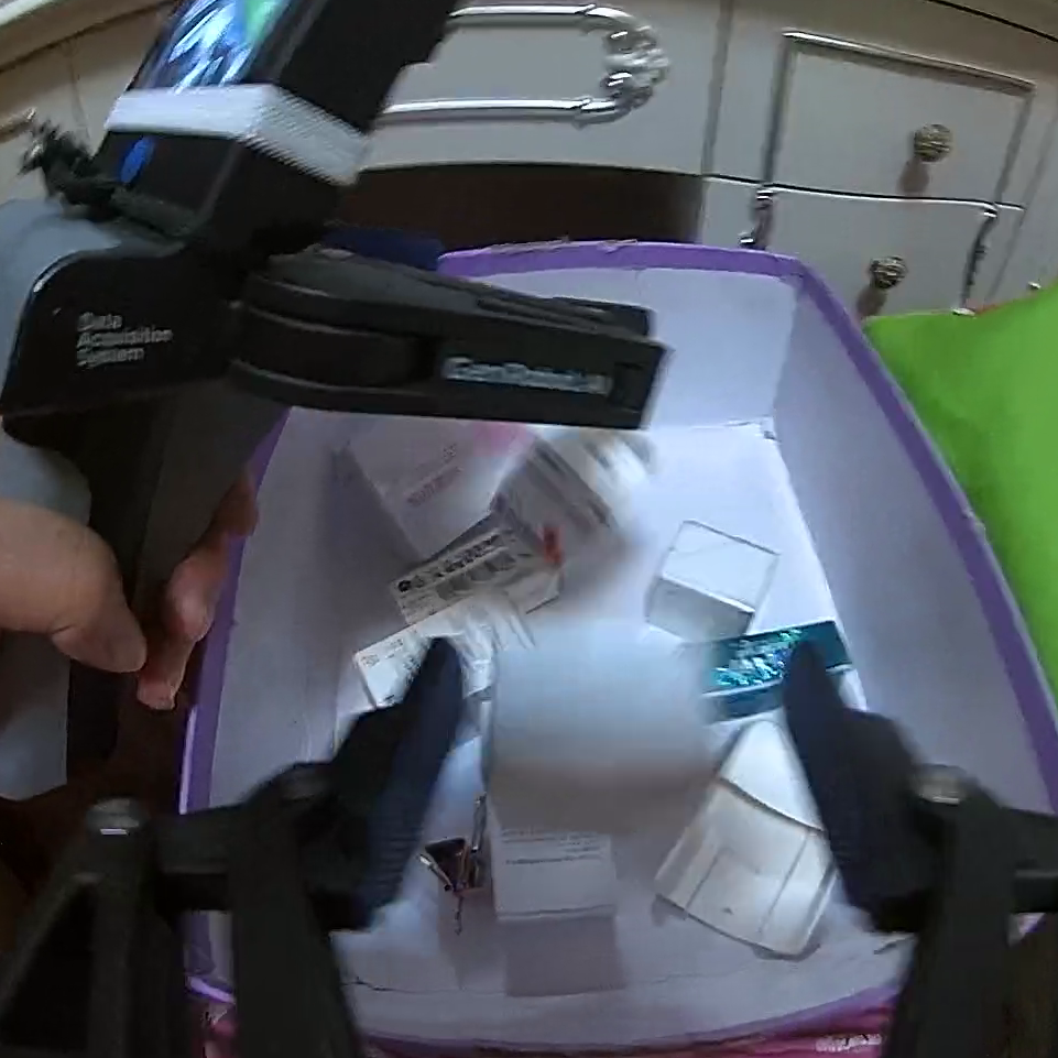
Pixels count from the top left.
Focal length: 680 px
How wide is the small box at pixel x=715, y=579, for grasping purposes? Answer in metres. Just the number.
Answer: 0.044
